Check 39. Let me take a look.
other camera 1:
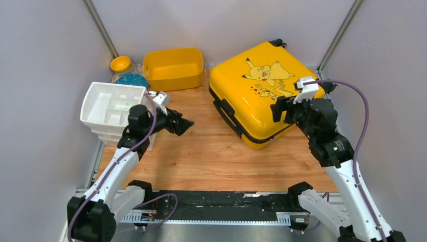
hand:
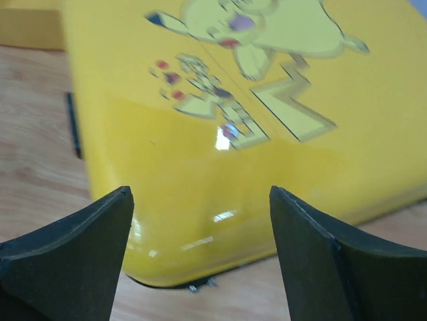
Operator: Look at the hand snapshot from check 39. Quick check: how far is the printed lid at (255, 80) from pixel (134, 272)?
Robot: Just about 19.8 centimeters.
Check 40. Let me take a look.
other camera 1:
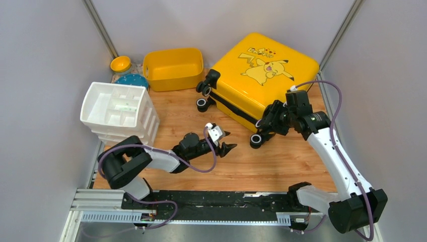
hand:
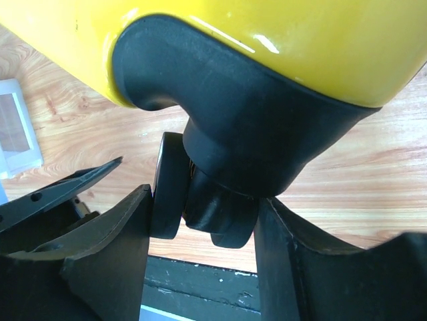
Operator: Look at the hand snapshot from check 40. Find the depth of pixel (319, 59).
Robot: The depth is 7.5 centimeters.
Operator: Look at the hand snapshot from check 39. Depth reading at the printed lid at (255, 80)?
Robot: Roughly 27.1 centimeters from the viewpoint.
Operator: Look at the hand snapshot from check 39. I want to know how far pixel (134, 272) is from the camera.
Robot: It's 22.2 centimeters away.
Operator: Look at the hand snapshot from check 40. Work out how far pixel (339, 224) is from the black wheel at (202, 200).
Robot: I'd say 24.5 centimeters.
